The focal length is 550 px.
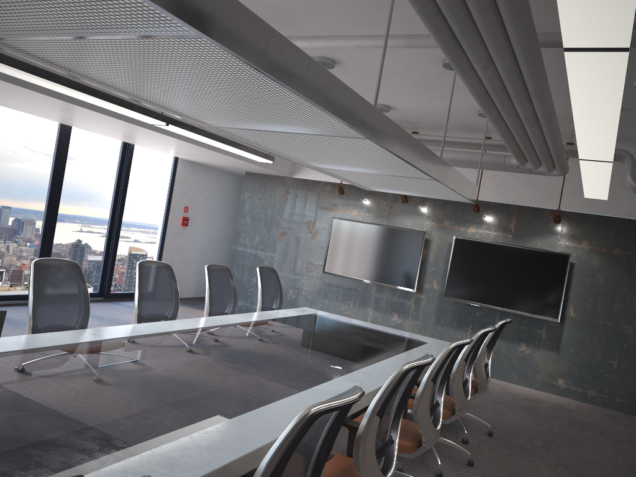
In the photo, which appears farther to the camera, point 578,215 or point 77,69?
point 578,215

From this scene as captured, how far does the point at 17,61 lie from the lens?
3983mm

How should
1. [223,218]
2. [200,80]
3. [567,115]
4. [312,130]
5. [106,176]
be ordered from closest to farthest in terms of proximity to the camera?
[200,80], [312,130], [567,115], [106,176], [223,218]

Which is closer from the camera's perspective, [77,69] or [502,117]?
[77,69]

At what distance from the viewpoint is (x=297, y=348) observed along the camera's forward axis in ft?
14.1

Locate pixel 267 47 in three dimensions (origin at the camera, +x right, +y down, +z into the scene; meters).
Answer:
(-0.21, -0.79, 2.29)

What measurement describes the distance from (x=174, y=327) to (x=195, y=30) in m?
2.86

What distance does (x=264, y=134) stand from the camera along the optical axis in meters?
4.05

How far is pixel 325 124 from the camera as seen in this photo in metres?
3.29

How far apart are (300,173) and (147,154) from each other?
258cm

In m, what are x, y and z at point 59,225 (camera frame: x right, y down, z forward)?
(-3.74, -0.18, 7.98)

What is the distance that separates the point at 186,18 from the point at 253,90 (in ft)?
2.95

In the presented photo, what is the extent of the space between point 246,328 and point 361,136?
2144mm

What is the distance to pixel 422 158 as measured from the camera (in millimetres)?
4335

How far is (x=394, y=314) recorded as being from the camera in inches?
343

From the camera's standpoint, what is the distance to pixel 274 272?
660 centimetres

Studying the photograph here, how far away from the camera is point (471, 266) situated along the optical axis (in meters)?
8.09

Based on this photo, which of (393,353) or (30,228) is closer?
(393,353)

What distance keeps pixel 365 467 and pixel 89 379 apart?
1.44 m

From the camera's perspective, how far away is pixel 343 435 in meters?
4.68

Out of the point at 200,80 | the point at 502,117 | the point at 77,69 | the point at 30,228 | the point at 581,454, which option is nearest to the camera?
the point at 200,80

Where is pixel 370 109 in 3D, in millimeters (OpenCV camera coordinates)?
(316, -775, 3314)

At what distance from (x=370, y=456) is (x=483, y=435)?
10.5 ft
